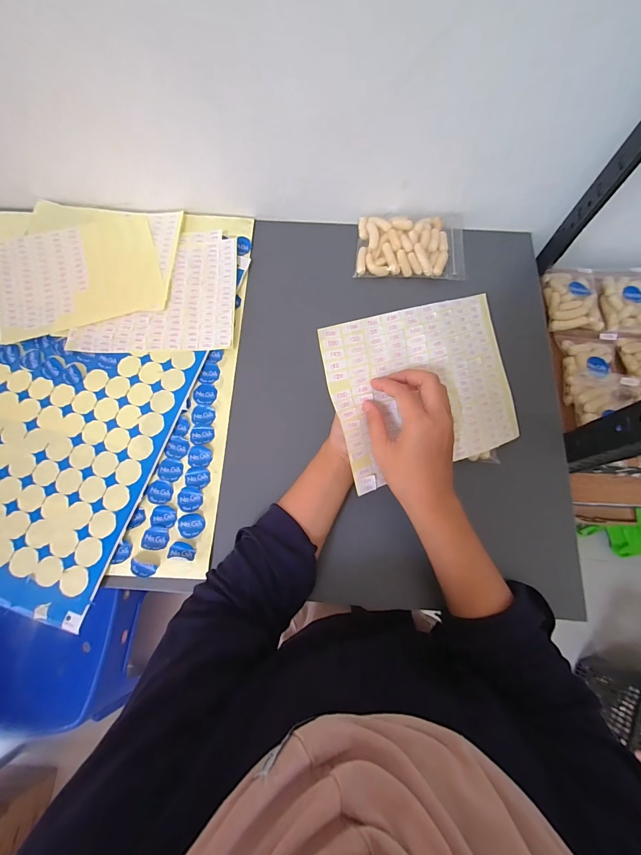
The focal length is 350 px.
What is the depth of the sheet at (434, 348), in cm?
35.6
